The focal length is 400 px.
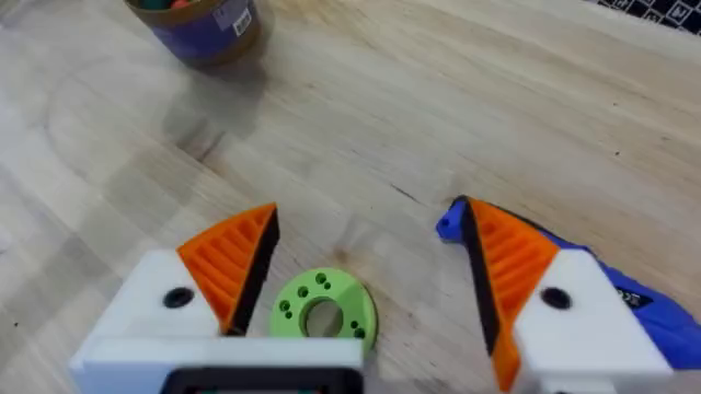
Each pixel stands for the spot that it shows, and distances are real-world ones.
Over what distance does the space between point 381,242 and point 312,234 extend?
67mm

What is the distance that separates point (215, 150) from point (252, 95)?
0.264 feet

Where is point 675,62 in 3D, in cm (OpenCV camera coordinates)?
(32.5, -13.0, 40.6)

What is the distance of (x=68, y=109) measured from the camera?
512mm

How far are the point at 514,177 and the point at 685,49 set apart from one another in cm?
23.1

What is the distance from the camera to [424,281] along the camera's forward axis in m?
0.353

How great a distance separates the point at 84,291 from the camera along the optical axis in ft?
1.307

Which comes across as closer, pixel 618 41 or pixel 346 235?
pixel 346 235

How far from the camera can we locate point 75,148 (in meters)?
0.481

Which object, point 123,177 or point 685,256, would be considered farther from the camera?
point 123,177

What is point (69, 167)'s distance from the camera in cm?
46.9

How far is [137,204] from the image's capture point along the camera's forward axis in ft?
1.421

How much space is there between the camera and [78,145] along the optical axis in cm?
48.3

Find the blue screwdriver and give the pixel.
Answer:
[629,301]

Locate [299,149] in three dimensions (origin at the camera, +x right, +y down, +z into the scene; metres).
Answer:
(-0.060, -0.045, 0.431)

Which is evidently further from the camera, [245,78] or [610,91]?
[245,78]

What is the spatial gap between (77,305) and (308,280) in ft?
0.785

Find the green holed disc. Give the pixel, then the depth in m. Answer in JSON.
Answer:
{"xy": [321, 315], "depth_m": 0.349}

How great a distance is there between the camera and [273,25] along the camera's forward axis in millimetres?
520
